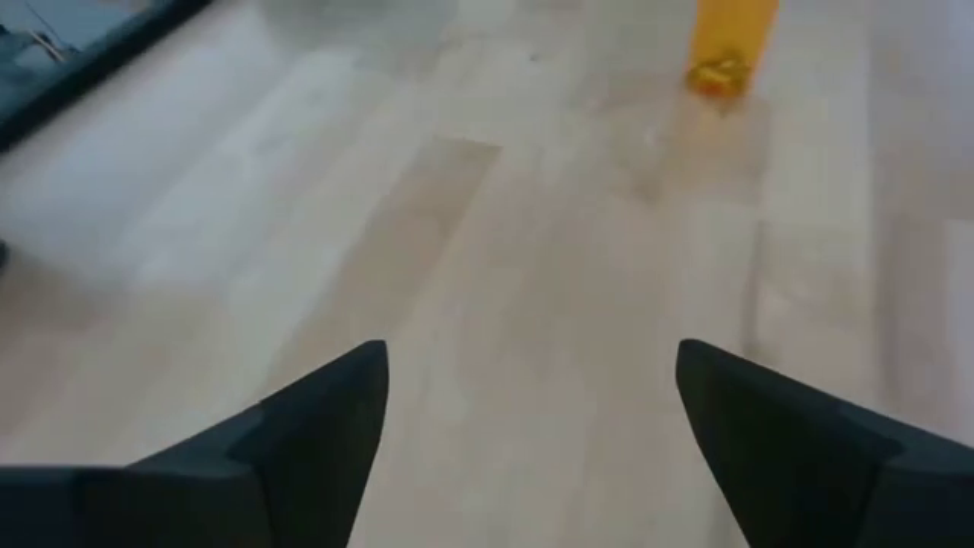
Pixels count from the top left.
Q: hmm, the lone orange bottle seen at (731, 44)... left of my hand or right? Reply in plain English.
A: It's right for the lone orange bottle seen at (731, 44).
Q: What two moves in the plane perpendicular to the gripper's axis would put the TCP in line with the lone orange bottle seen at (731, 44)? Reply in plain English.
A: The alignment correction needed for the lone orange bottle seen at (731, 44) in the gripper frame is 0.121 m right and 0.084 m up.
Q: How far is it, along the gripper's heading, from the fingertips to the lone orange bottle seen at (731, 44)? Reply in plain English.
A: About 0.199 m, forward only.
